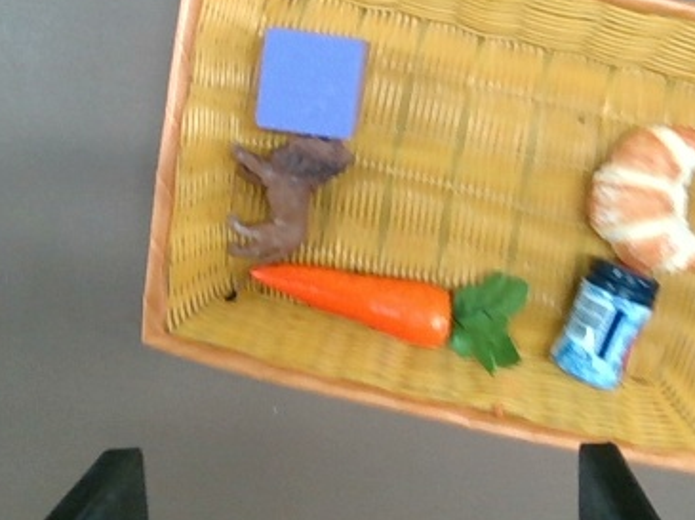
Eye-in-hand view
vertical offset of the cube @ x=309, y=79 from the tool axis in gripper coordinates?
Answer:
Up: 9.2 centimetres.
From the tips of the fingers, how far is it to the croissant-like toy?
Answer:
34.3 centimetres.
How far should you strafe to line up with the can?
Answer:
Right: 14.3 centimetres.
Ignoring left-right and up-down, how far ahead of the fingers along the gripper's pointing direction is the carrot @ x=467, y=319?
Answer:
32.7 centimetres.
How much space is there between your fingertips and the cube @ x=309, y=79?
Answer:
31.5 centimetres.
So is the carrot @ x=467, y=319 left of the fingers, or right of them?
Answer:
Right.
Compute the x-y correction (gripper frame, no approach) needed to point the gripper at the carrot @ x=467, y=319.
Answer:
Right: 5.0 centimetres and down: 6.7 centimetres.
